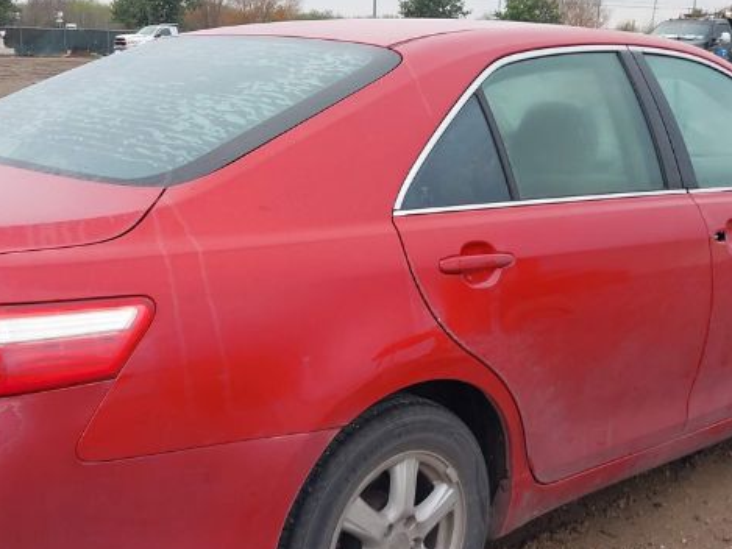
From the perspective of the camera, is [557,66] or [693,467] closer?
[557,66]

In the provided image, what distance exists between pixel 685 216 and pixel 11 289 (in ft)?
6.66

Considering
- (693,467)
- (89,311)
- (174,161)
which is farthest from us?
(693,467)

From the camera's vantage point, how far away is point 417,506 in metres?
2.45

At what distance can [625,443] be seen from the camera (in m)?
2.96

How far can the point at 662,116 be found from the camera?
316 centimetres

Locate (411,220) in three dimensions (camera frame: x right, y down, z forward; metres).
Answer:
(0.10, -0.12, 2.36)

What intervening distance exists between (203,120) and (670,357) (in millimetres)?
1546

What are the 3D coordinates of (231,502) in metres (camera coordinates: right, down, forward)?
(-0.27, 0.46, 2.02)

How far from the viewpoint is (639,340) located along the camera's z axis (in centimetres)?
288

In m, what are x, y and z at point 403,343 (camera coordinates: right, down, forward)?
(0.08, 0.15, 2.25)

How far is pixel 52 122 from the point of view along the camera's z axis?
263cm

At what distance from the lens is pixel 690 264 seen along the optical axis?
3.01m

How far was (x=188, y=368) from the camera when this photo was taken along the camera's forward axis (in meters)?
1.92

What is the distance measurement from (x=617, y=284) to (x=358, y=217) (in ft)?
2.93

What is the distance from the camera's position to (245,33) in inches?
124

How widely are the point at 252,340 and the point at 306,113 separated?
2.00 feet

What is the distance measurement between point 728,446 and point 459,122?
2.15 meters

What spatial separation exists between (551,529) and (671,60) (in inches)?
61.7

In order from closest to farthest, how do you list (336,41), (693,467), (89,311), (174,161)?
(89,311), (174,161), (336,41), (693,467)

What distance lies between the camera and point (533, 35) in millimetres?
2966

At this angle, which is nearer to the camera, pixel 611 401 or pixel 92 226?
pixel 92 226

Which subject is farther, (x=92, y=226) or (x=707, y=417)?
(x=707, y=417)
